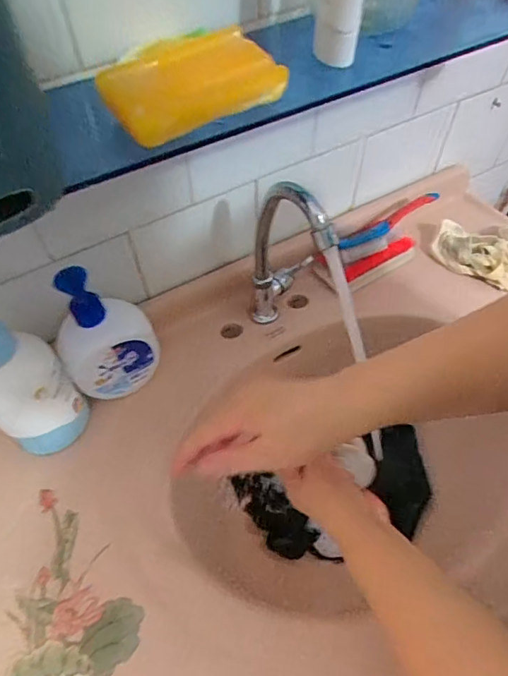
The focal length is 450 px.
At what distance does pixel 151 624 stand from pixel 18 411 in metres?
0.223

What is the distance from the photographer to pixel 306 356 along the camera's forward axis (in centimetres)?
55.4

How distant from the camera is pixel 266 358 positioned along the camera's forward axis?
21.74 inches

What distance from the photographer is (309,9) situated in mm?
383

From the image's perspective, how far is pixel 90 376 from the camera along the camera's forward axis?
1.491ft

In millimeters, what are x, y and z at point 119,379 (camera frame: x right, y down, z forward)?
(-142, 44, 477)

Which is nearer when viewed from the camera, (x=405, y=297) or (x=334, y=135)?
(x=334, y=135)

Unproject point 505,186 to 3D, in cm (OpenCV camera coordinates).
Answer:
(44.8, -27.0, 82.6)

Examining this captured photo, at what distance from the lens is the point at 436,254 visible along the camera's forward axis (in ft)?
2.028

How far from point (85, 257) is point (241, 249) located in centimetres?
18.5

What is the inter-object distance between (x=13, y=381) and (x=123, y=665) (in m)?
0.257

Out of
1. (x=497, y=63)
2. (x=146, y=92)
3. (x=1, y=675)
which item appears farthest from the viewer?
(x=497, y=63)

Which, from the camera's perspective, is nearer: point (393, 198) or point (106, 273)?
point (106, 273)

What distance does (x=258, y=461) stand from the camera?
32.4 cm

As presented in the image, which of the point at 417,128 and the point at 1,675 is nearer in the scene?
the point at 1,675

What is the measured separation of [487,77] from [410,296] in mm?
281

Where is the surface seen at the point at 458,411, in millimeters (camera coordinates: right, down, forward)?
(153, 55, 343)

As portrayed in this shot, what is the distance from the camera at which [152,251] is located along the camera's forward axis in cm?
48.9

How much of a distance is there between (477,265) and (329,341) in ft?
0.717

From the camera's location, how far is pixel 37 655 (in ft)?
1.211

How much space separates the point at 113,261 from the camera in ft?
1.529

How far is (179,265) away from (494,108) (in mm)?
495

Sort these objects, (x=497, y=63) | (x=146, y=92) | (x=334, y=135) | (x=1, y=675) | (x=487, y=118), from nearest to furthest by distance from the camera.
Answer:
1. (x=146, y=92)
2. (x=1, y=675)
3. (x=334, y=135)
4. (x=497, y=63)
5. (x=487, y=118)
